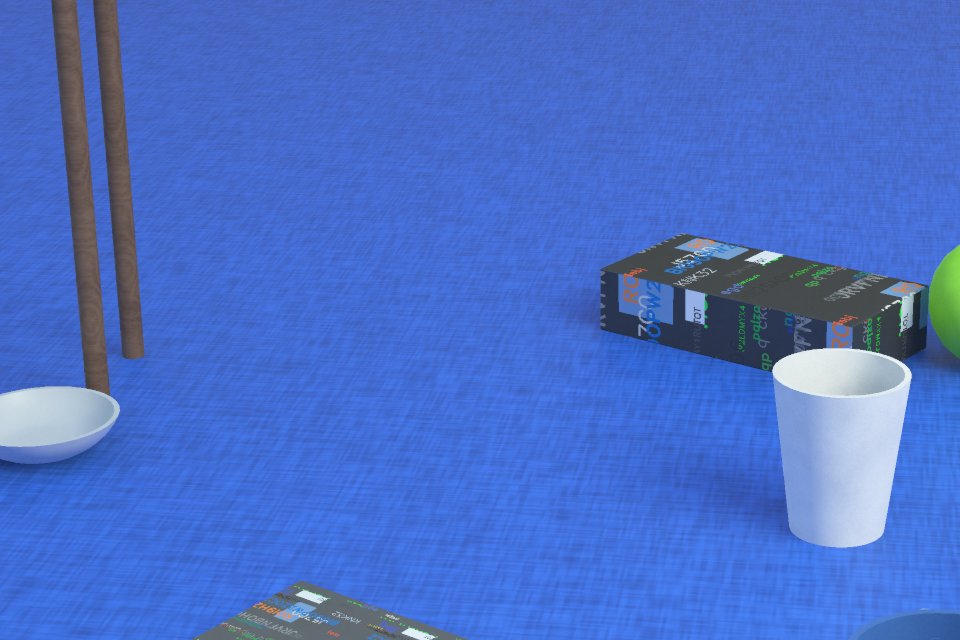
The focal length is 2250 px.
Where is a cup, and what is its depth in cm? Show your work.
Position in the image: (839, 441)
Edge pixels: (841, 348), (841, 546)
Apparent size = 546 − 348 = 198 px
Physical size ≈ 10.0 cm
Distance = focal length × physical size ÷ apparent size = 2250 × 10.0 ÷ 198 = 113.6 cm
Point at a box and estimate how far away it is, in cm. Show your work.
Position in the image: (757, 303)
Edge pixels: (600, 275), (925, 344)
Apparent size = √((925 − 600)² + (344 − 275)²) = 332 px
Physical size ≈ 20.1 cm
Distance = focal length × physical size ÷ apparent size = 2250 × 20.1 ÷ 332 = 136.2 cm
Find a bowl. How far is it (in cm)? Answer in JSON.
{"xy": [53, 422], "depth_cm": 126.7}
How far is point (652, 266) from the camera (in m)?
1.389
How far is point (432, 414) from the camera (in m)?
1.278
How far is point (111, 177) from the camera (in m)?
1.335
